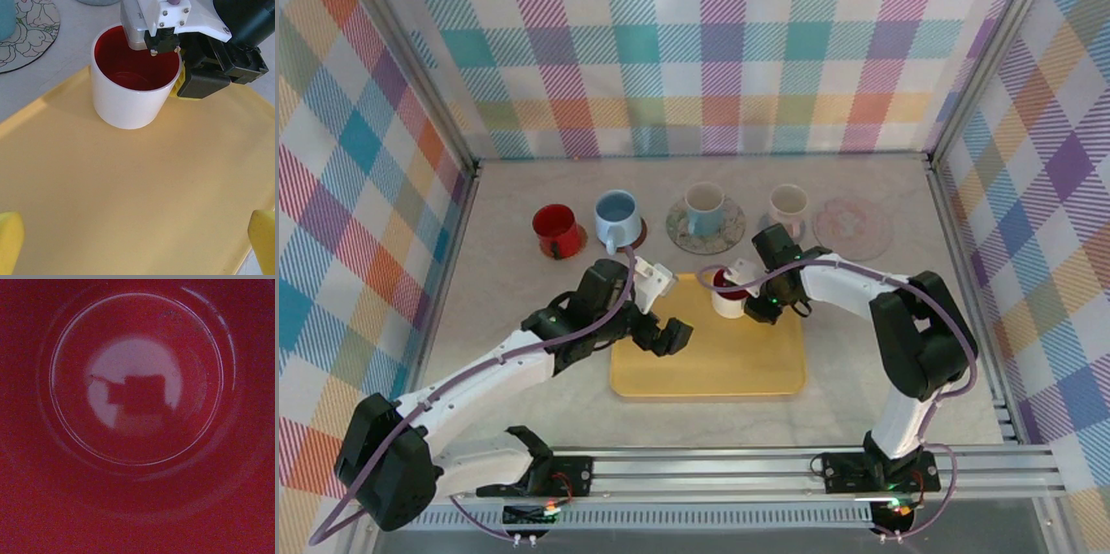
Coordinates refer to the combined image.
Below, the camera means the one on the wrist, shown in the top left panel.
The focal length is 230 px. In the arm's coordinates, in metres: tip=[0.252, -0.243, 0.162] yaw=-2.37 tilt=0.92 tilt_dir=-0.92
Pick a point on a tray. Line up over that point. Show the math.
Tray: at (126, 200)
Going straight down, the gripper lands at: (112, 237)
Offset right in the image ≈ 0.013 m
Offset up in the image ≈ 0.035 m
Image right, in the arm's axes = (cos(yaw), sin(yaw)) = (cos(-2.37), sin(-2.37)) = (-0.717, -0.697)
Image up, in the arm's axes = (-sin(yaw), cos(yaw)) = (0.697, -0.717)
Move = offset right · image right + offset up · image up = 0.013 · (-0.717, -0.697) + 0.035 · (0.697, -0.717) = (0.015, -0.034) m
Target = tip + move = (0.252, -0.243) + (0.015, -0.034) = (0.267, -0.277) m
Length of the move = √(0.015² + (-0.034)²) = 0.037 m
Lined up before moving (within 0.02 m)? 0.037 ≥ 0.02, so no
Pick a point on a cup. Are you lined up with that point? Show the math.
Cup: at (126, 103)
Going straight down, the gripper lands at: (112, 237)
Offset right in the image ≈ 0.004 m
Offset up in the image ≈ 0.113 m
Image right, in the arm's axes = (cos(yaw), sin(yaw)) = (cos(-2.37), sin(-2.37)) = (-0.717, -0.697)
Image up, in the arm's axes = (-sin(yaw), cos(yaw)) = (0.697, -0.717)
Move = offset right · image right + offset up · image up = 0.004 · (-0.717, -0.697) + 0.113 · (0.697, -0.717) = (0.076, -0.084) m
Target = tip + move = (0.252, -0.243) + (0.076, -0.084) = (0.328, -0.327) m
Length of the move = √(0.076² + (-0.084)²) = 0.113 m
Lined up (within 0.02 m)? 0.113 ≥ 0.02, so no
